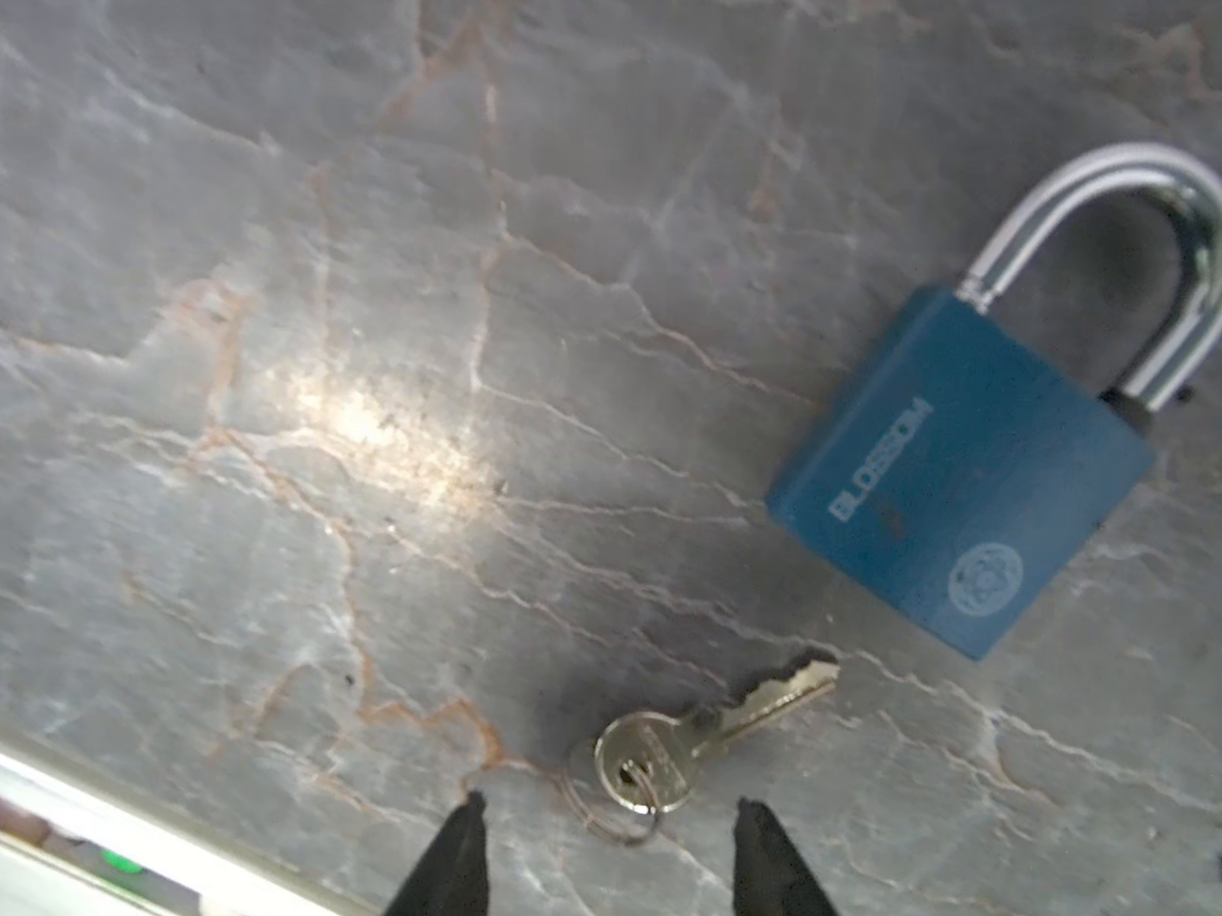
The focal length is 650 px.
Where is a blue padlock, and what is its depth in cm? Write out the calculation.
Position in the image: (962, 469)
Opposite edges: (918, 290), (1151, 463)
Span in the image = √((1151 − 918)² + (463 − 290)²) = 290 px
Physical span ≈ 3.6 cm
Depth = focal length × physical span ÷ span in the image = 650 × 3.6 ÷ 290 = 8.1 cm
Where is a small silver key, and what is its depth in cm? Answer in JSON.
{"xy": [653, 750], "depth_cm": 11.0}
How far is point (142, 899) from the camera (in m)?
0.128
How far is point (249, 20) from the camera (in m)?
0.085
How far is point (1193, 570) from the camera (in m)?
0.100
